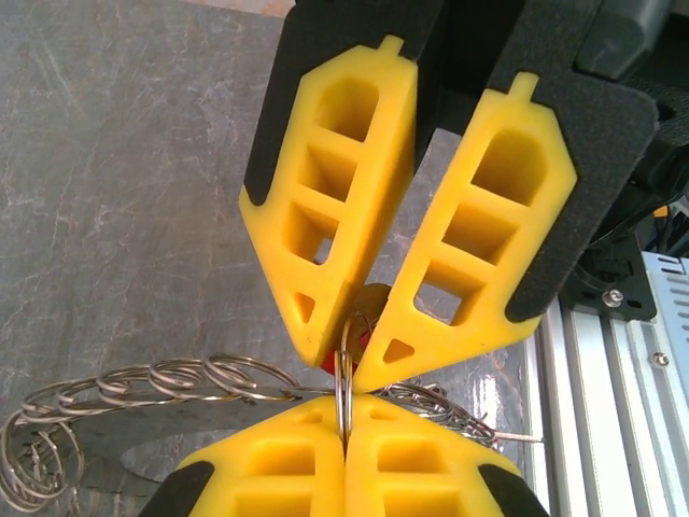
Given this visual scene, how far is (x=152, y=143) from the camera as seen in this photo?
0.386m

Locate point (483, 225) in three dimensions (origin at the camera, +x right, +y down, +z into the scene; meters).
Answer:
(0.026, -0.006, 0.077)

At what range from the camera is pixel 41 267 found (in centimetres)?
30.5

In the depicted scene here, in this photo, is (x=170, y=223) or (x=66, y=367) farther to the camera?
(x=170, y=223)

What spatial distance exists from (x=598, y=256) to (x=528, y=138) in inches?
12.38

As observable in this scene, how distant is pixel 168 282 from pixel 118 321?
0.041 metres

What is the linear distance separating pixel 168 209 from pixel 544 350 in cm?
30.7

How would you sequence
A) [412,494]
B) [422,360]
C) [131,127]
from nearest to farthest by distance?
1. [412,494]
2. [422,360]
3. [131,127]

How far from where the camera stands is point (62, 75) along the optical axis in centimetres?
43.3

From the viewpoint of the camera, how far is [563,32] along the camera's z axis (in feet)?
0.211

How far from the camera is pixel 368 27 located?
74 millimetres

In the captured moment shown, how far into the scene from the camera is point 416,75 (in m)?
0.074

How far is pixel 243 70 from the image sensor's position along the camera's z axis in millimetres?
462

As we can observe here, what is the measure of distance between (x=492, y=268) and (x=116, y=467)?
250mm

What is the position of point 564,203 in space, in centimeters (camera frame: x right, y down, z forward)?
(3.7, -0.9, 6.8)

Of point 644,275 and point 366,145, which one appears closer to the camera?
point 366,145

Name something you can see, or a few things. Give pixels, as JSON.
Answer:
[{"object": "keyring", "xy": [162, 382]}, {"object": "thin split ring", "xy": [342, 382]}]

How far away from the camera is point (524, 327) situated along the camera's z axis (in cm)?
7.3
